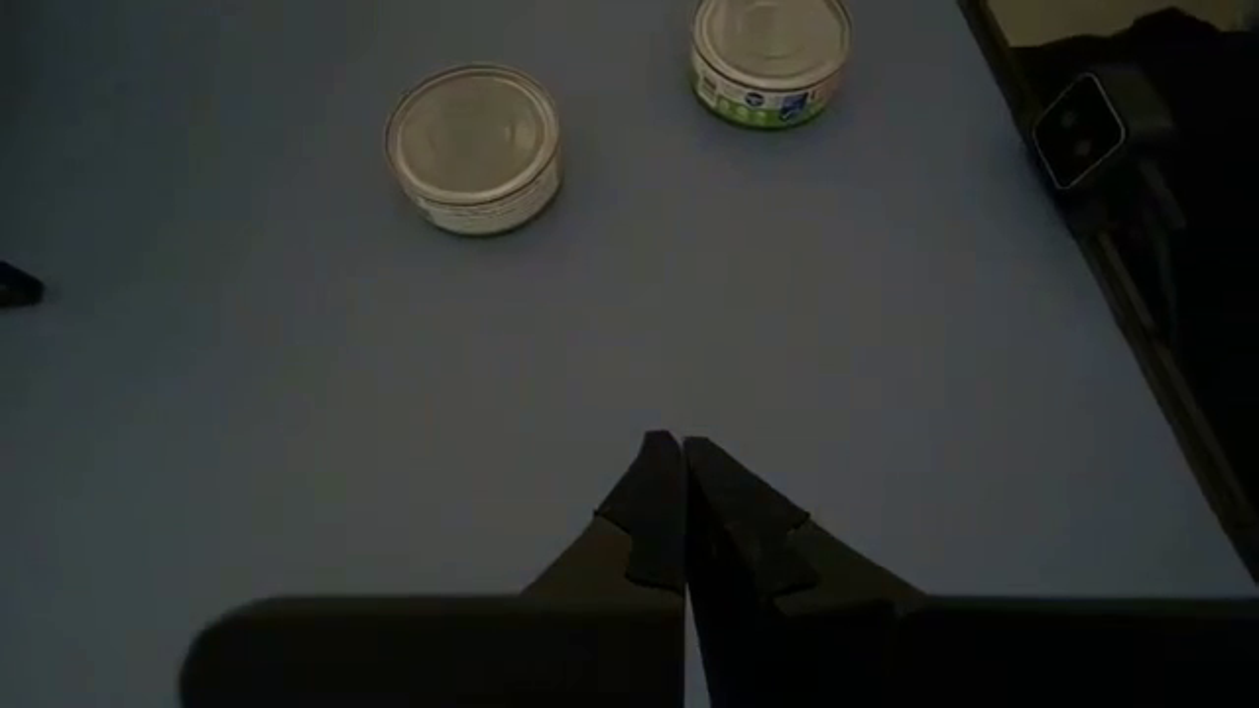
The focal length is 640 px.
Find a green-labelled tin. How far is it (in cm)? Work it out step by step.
Position in the image: (772, 46)
Endpoints: (693, 64), (844, 64)
Apparent span = 844 − 693 = 151 px
True span ≈ 7.8 cm
Depth = focal length × true span ÷ apparent span = 640 × 7.8 ÷ 151 = 33.1 cm
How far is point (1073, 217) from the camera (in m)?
0.320
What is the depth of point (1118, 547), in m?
0.270
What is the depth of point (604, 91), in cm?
36.1
